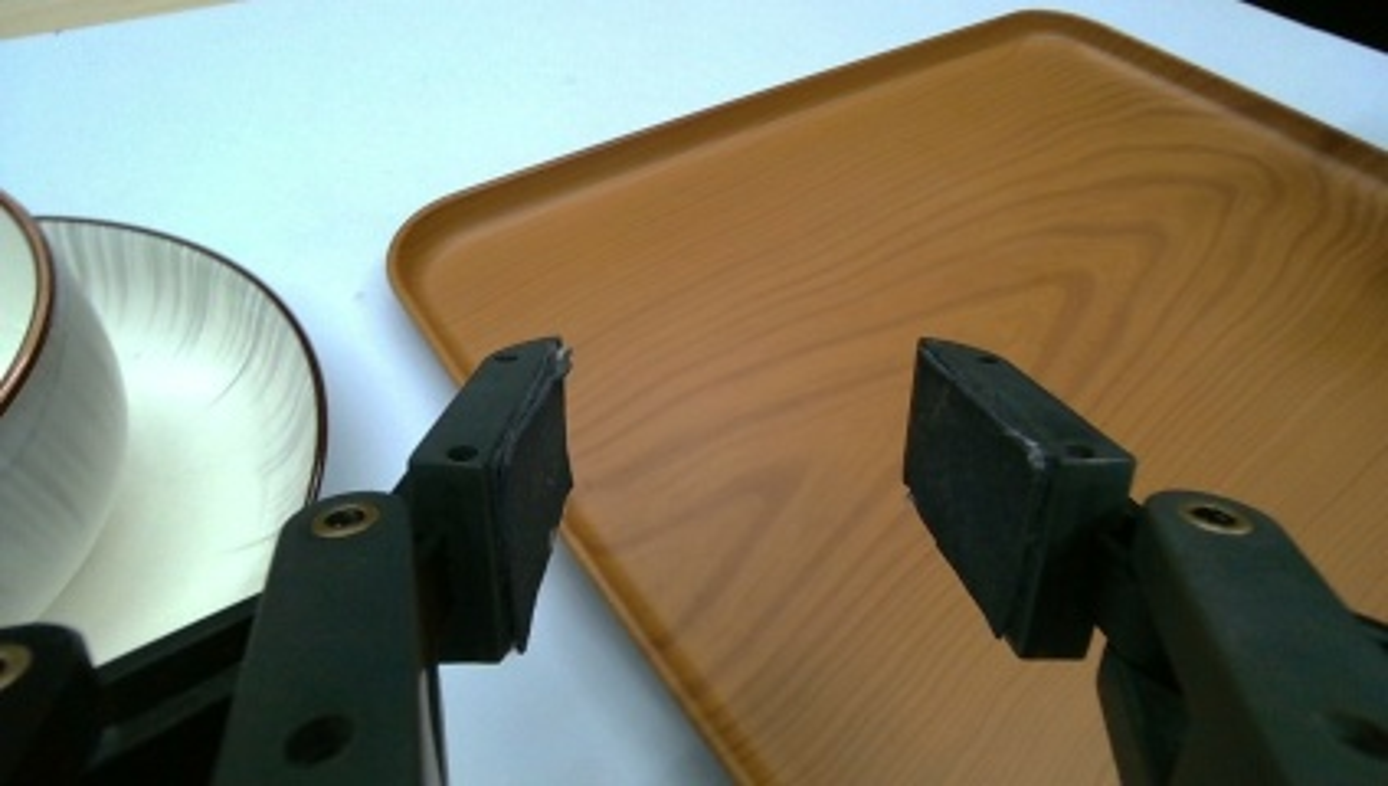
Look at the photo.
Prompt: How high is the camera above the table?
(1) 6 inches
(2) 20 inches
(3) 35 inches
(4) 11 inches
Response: 1

